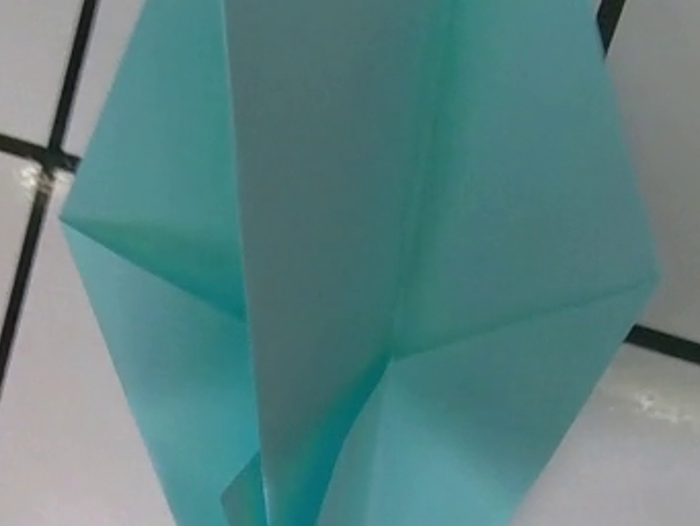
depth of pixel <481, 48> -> 6.2 in.
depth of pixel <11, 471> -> 6.8 in.
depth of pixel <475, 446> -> 5.8 in.
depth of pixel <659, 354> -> 6.1 in.
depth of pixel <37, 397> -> 6.7 in.
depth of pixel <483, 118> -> 6.2 in.
